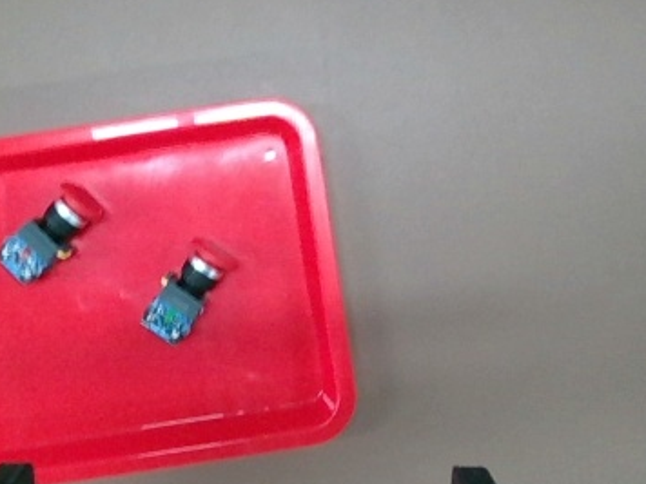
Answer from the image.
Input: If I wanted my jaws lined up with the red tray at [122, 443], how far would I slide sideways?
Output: left 122 millimetres
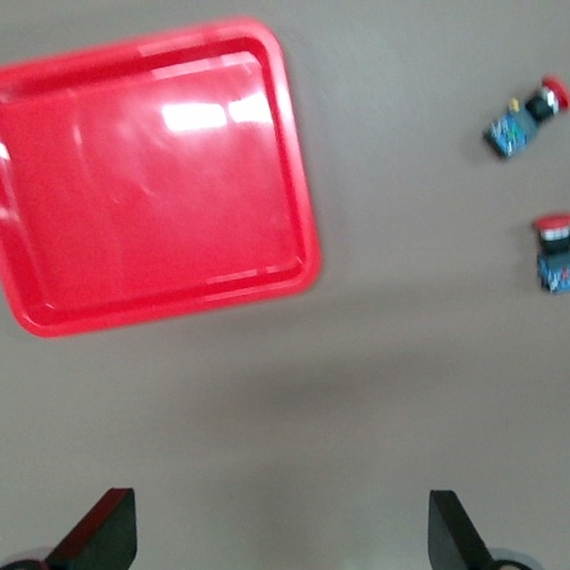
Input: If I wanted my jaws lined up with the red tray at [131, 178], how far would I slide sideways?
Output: left 182 millimetres
